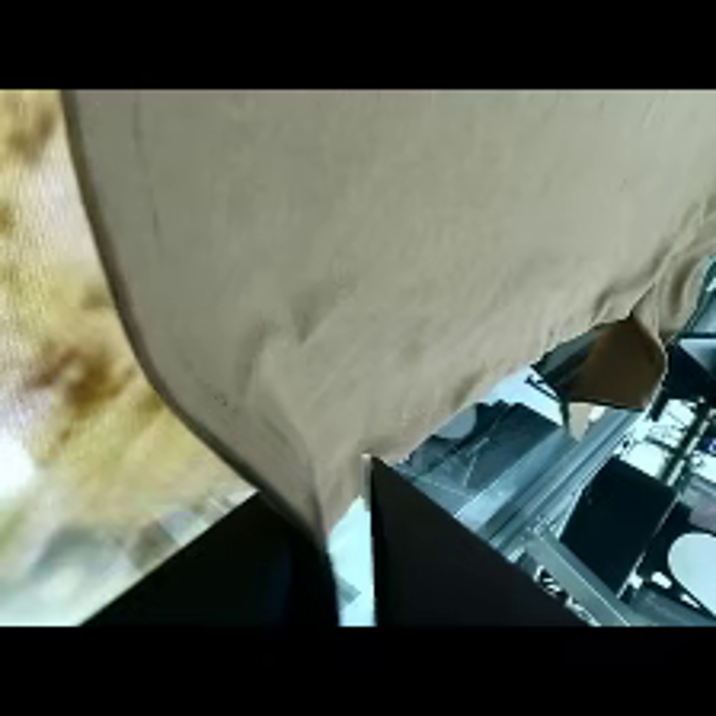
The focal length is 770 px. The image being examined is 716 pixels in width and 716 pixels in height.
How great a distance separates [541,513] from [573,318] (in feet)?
0.917

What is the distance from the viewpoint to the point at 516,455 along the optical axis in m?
0.510

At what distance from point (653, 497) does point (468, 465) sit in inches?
13.12

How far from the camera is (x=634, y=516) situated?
70.6cm

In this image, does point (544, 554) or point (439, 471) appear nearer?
point (439, 471)

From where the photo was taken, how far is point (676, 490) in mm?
746

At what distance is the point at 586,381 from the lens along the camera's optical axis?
498 millimetres

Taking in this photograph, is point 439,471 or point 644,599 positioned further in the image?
point 644,599

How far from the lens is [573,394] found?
0.505 metres

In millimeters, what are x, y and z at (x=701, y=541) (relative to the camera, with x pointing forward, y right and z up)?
(681, 326, -152)

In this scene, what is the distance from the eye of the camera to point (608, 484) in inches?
28.54

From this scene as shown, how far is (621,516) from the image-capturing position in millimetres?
711

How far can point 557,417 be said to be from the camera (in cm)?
57.8

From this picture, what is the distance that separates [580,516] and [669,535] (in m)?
0.079

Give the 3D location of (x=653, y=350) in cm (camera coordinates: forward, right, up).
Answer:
(47.2, 19.7, 1.3)

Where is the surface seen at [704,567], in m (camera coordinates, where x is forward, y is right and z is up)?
(0.676, 0.327, -0.174)

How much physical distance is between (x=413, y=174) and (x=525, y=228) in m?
0.096

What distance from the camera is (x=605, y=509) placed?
0.717 meters

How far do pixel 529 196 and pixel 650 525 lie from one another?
20.05 inches

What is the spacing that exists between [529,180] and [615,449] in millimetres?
555
